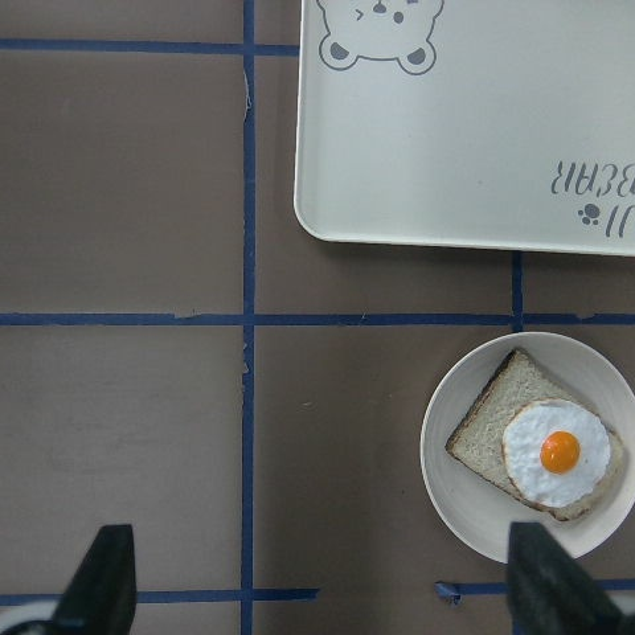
From the wrist camera view, is the bread on the gripper's left side?
nope
Is the tool tip left of the plate near <471, 506>?
yep
